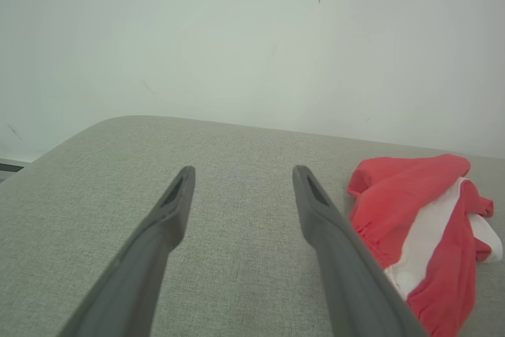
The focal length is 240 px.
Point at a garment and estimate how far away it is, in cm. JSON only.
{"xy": [402, 207], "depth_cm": 17.9}
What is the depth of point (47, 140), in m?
0.74
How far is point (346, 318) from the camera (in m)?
0.06
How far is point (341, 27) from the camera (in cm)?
53.5
